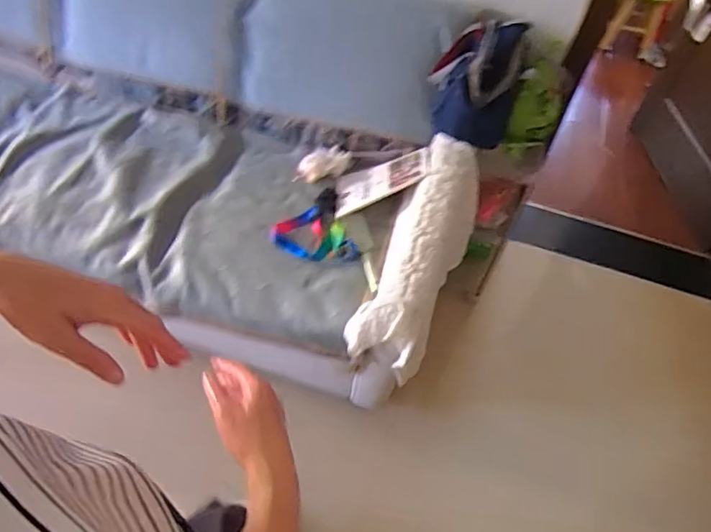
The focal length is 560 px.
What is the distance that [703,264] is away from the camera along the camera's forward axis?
80.99 inches

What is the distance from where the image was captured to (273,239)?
143.4cm

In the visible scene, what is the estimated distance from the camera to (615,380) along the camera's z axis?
6.774ft

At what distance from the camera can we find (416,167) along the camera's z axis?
1.512m

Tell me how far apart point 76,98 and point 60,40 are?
0.175 metres

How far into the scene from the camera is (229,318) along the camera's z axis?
54.13 inches

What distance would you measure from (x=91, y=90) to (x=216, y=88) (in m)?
0.422

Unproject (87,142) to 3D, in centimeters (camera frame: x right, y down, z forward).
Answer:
(-79.0, -36.4, 163.7)

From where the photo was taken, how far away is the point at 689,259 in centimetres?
209.6

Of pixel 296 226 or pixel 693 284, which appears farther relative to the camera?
pixel 693 284

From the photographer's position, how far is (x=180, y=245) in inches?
54.61

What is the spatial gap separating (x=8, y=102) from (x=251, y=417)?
5.572 ft

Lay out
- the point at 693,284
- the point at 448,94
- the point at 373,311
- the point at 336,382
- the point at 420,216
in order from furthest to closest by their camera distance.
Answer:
the point at 693,284 → the point at 336,382 → the point at 448,94 → the point at 420,216 → the point at 373,311

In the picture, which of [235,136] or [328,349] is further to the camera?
[235,136]

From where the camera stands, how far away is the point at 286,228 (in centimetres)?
144.1

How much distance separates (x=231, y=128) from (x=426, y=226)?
744 millimetres

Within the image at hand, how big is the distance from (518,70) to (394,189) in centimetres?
40.8

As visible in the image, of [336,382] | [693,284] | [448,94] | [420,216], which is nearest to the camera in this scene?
[420,216]

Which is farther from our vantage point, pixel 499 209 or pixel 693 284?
pixel 693 284

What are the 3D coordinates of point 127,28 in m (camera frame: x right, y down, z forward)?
(-0.701, -0.732, 1.710)

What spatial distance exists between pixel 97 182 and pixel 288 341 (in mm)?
697

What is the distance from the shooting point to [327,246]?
1.427 metres

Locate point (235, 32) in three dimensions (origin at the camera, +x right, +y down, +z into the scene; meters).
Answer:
(-0.347, -0.676, 1.608)
